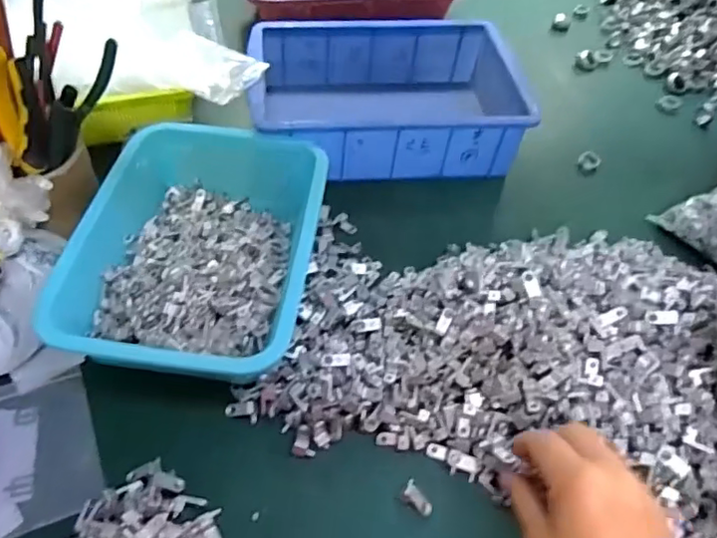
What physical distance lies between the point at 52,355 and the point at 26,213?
120mm

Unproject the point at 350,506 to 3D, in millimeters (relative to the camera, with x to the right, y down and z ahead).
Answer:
(-7, 170, 415)

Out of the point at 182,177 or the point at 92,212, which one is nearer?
the point at 92,212

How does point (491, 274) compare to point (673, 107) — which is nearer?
point (491, 274)

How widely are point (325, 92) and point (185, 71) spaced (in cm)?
20.0

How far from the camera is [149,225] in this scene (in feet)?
1.782

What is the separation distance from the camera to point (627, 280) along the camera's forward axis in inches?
20.43

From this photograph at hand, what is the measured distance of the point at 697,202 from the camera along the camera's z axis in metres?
0.618

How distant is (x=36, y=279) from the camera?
18.11 inches

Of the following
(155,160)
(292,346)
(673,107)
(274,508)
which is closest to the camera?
(274,508)

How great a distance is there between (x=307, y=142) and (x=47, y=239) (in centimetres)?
26.0

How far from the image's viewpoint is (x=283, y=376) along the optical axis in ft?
1.528

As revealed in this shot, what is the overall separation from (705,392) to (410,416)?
0.709 feet

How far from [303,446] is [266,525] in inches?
2.35

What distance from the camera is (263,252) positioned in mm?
515

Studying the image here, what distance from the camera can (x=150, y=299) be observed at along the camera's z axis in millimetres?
453

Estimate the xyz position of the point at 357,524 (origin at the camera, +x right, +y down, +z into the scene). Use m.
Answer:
(-0.002, 0.179, 0.406)

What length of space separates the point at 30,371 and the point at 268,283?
0.209 m

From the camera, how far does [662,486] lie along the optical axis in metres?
0.425

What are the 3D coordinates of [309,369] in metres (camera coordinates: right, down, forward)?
(-0.040, 0.080, 0.462)

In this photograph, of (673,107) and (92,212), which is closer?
(92,212)

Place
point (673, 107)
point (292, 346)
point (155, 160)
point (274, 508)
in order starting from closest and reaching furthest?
point (274, 508) < point (292, 346) < point (155, 160) < point (673, 107)

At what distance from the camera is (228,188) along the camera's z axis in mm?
599
